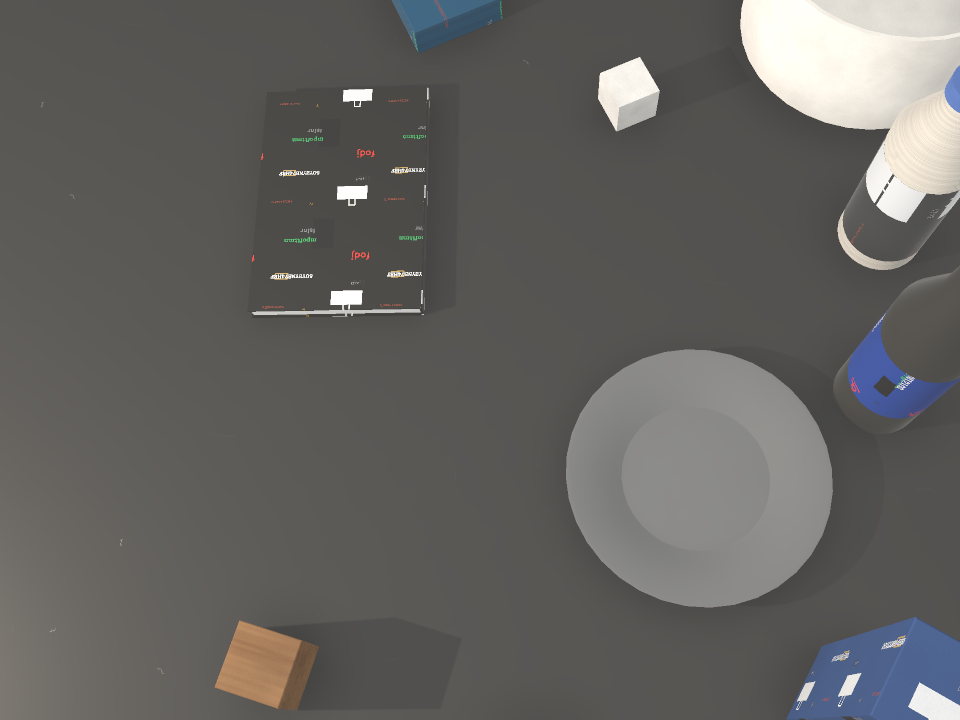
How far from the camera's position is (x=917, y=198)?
2.208 feet

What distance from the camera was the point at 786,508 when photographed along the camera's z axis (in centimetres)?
70.9

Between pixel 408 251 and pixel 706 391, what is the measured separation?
0.245 m

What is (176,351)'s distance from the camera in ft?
2.583

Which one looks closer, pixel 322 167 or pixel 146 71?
pixel 322 167

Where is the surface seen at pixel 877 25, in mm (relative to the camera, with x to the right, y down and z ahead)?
(323, -271, 841)

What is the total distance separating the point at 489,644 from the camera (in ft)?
2.297

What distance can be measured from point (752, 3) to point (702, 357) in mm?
285

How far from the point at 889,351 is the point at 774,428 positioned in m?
0.121

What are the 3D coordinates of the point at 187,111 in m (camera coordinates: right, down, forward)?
(-0.243, -0.206, 0.859)

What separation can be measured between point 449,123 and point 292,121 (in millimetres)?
126

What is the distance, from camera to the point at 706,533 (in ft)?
2.336

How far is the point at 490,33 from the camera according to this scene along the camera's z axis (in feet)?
2.843

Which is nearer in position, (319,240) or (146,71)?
(319,240)

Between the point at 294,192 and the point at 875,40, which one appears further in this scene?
the point at 294,192

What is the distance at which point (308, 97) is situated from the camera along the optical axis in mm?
841

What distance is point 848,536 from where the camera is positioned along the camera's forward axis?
27.92 inches
